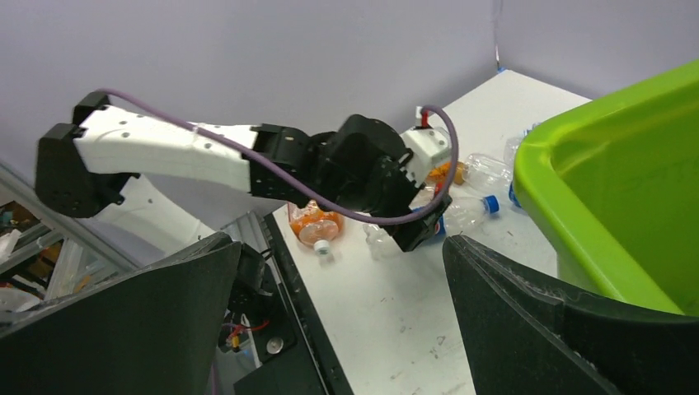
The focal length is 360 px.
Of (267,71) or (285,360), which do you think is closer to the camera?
(285,360)

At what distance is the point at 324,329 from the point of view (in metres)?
0.598

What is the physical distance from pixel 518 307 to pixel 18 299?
0.906 meters

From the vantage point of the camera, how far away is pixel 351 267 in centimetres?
66.5

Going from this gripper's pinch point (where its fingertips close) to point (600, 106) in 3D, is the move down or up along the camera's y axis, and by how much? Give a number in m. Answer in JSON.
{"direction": "up", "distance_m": 0.070}

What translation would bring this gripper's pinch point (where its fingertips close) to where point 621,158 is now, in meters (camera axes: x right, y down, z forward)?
(0.167, -0.041, 0.062)

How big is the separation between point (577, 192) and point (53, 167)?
1.598ft

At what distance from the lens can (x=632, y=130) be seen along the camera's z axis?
0.202m

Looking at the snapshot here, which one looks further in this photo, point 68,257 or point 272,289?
point 68,257

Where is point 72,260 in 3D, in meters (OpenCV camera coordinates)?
(-0.785, 0.182, 1.010)

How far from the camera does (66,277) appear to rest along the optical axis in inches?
37.63

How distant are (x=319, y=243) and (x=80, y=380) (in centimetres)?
60.7

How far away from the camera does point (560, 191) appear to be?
0.173 meters

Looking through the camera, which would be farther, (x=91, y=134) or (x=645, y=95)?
(x=91, y=134)

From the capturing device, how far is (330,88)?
791 millimetres

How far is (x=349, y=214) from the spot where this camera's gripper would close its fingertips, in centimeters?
25.9

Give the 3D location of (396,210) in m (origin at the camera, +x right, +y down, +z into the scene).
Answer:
(0.063, 0.017, 0.455)

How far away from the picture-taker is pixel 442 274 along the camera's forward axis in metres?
0.588

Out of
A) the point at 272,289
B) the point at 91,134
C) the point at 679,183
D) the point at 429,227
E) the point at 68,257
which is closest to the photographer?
the point at 679,183

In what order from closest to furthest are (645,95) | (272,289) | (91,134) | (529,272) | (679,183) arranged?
(529,272) < (645,95) < (679,183) < (91,134) < (272,289)

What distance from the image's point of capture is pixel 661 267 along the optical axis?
284 millimetres

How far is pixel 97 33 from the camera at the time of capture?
57.2cm

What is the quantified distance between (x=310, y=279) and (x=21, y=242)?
111.2 centimetres

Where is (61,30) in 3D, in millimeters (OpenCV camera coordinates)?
(-446, -261, 551)

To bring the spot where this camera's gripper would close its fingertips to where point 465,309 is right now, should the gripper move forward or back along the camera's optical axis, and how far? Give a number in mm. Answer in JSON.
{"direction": "back", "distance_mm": 24}

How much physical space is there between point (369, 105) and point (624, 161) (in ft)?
2.247

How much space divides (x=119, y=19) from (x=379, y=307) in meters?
0.634
